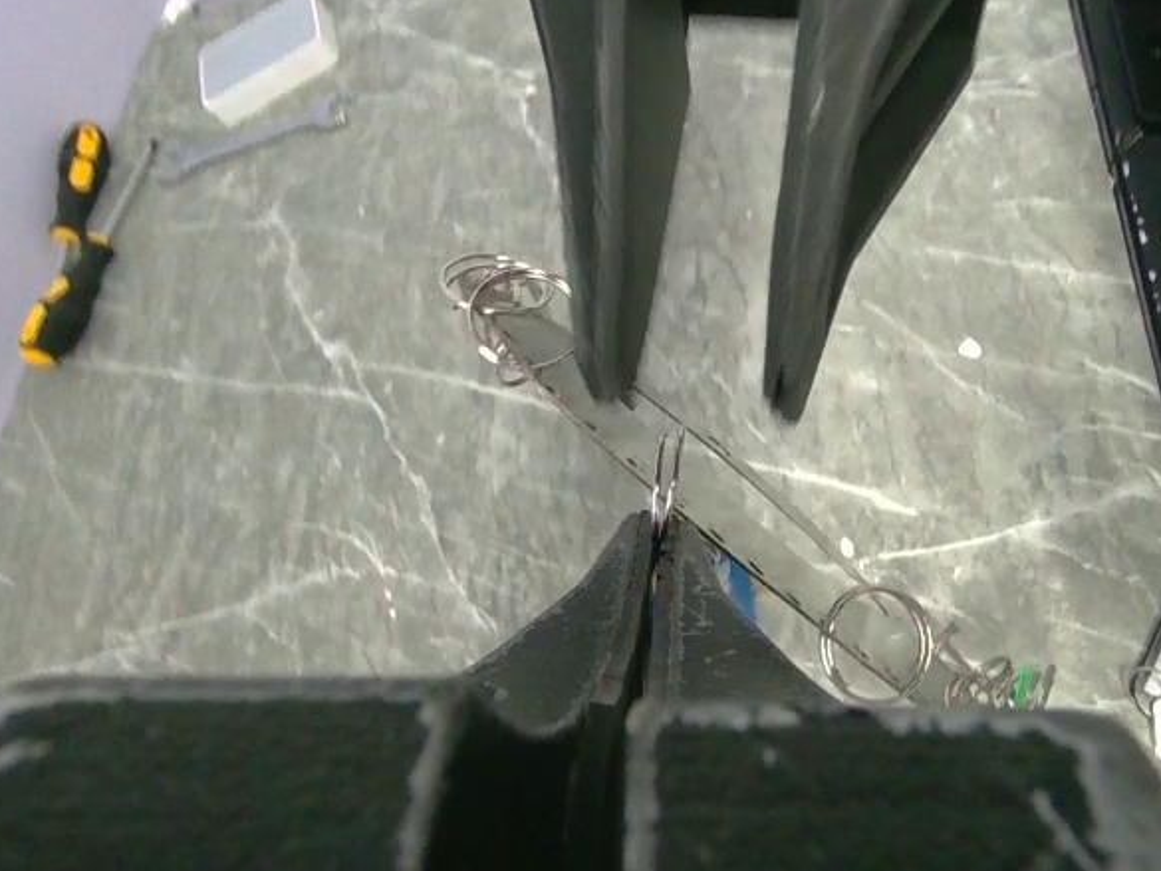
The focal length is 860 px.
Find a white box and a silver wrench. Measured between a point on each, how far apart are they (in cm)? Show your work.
White box: at (270, 54), depth ≈ 62.6 cm
Silver wrench: at (183, 159), depth ≈ 63.6 cm
Difference across the image ≈ 10.3 cm
Depth difference = 63.6 - 62.6 = 1.0 cm
Distance = sqrt(difference across the image^2 + depth difference^2) = sqrt(10.3^2 + 1.0^2) = 10.3 cm
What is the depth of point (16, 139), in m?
0.621
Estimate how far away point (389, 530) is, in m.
0.447
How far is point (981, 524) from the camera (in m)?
0.355
